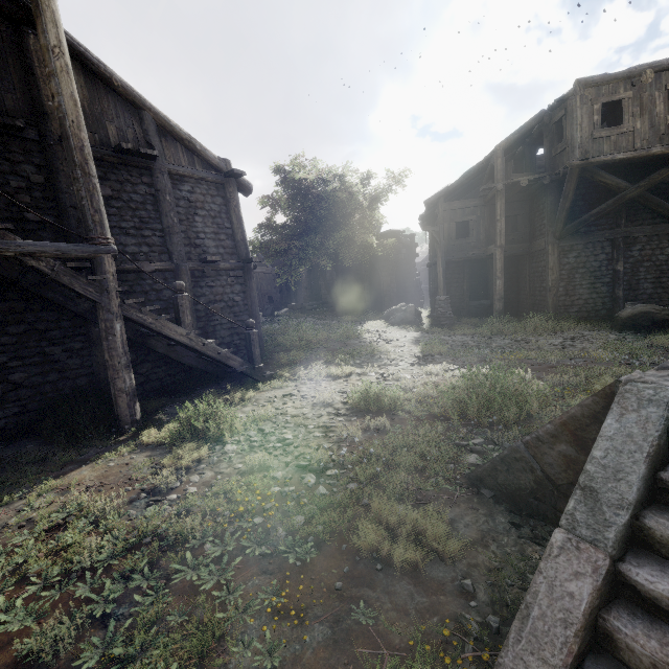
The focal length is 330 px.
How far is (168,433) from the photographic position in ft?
19.7

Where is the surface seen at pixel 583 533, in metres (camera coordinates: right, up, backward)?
(1.62, -1.29, -2.17)

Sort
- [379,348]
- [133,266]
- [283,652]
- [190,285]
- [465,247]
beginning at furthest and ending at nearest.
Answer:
[465,247] > [379,348] > [190,285] > [133,266] > [283,652]

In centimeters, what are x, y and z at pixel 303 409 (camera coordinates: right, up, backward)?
(-68, -164, -732)

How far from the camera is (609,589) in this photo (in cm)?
205

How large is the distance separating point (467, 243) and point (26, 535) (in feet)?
65.1

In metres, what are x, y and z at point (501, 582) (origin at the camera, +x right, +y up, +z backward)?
(1.37, -2.05, -2.76)

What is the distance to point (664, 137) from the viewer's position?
40.5 feet

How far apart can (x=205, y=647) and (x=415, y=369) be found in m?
8.19

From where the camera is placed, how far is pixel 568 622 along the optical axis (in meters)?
1.97

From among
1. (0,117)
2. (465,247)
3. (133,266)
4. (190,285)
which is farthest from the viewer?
(465,247)

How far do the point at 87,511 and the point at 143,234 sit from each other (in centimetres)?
754

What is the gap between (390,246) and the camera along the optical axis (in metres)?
25.8

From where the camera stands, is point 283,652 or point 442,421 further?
point 442,421

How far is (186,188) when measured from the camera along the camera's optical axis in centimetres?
1038

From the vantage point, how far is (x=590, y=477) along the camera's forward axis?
2.33 metres

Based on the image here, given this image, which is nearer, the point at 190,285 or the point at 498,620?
the point at 498,620

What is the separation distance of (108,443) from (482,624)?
6564 millimetres

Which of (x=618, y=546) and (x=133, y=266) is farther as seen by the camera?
(x=133, y=266)

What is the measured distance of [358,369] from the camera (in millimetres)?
10430

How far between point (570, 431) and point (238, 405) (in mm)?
6737

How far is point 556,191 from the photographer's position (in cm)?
1509

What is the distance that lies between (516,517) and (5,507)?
648 cm
